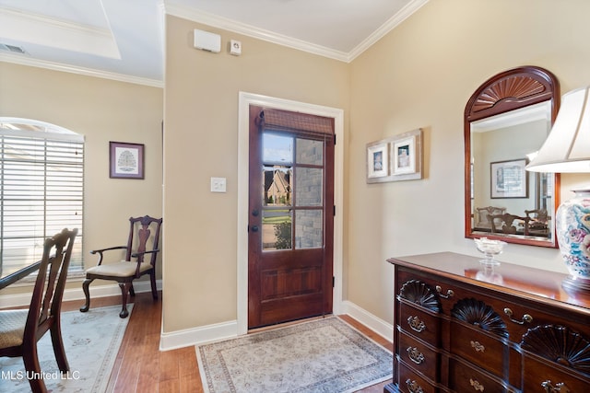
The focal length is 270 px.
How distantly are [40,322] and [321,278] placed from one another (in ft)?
6.98

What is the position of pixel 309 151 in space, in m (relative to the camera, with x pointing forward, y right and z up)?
(2.69, 0.14, 0.46)

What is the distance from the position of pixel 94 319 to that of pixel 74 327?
0.56ft

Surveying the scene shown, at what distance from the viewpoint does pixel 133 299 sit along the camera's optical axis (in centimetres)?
315

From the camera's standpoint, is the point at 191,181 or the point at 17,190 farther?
the point at 17,190

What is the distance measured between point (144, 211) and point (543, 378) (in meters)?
3.75

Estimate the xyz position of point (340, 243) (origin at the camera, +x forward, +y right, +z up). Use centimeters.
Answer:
(279, 48, -49)

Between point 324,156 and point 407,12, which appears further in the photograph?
point 324,156

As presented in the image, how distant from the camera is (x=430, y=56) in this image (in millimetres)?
1988

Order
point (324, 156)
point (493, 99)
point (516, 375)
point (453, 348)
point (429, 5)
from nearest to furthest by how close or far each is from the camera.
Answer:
point (516, 375) → point (453, 348) → point (493, 99) → point (429, 5) → point (324, 156)

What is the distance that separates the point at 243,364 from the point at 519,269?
182 cm

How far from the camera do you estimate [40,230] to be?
303 cm

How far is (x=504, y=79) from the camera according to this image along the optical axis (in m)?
1.54

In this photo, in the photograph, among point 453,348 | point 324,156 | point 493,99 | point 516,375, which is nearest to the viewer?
point 516,375

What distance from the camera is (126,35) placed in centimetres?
252

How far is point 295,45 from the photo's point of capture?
2.62m

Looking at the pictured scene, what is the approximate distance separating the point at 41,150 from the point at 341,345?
3.79m

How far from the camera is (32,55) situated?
2.85m

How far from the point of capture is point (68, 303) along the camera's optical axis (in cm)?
302

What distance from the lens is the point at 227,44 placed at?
2348 mm

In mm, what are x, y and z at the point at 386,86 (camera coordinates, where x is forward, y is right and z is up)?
(2375, 816, 975)

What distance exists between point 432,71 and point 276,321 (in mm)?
2480

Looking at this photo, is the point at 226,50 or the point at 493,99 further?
the point at 226,50
